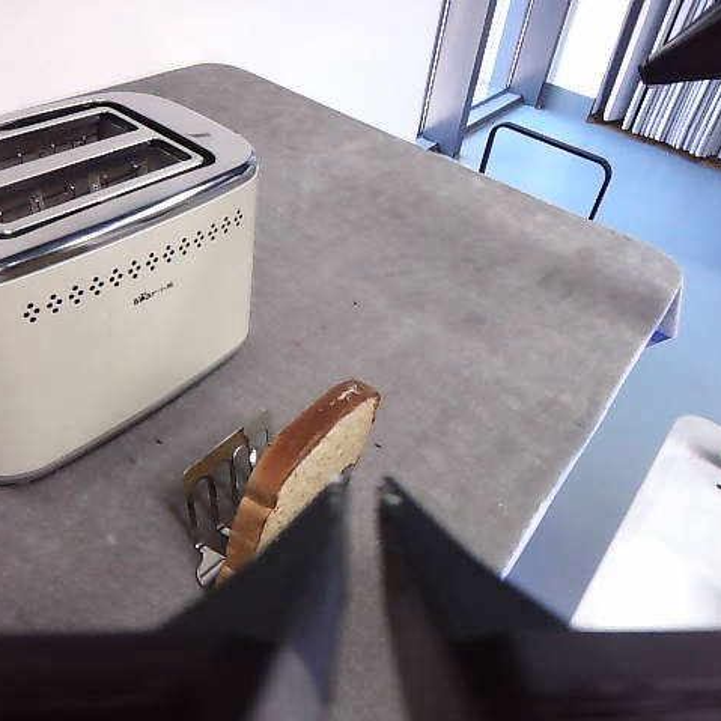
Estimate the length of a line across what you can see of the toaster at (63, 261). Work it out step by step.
Actual size: about 25.6 cm
Edges: (63, 100), (63, 464)
Size in pixels = 464 - 100 = 364 px
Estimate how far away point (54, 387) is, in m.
0.412
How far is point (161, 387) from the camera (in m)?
0.499
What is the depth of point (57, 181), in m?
0.428
